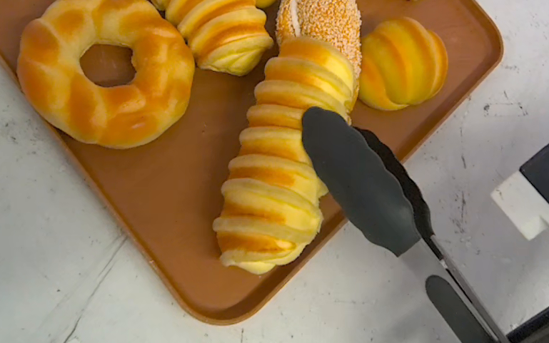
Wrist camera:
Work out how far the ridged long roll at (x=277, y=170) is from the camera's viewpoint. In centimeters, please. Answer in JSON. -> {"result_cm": 29.0}
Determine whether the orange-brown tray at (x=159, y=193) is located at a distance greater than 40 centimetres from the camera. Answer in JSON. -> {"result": false}
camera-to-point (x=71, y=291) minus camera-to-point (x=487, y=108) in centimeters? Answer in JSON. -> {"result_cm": -14.6}
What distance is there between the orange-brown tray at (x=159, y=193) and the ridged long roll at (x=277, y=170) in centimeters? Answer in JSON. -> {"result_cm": 8.0}
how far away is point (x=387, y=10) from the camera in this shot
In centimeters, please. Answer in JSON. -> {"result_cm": 42.8}
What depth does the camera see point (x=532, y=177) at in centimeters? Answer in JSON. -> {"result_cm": 24.9}
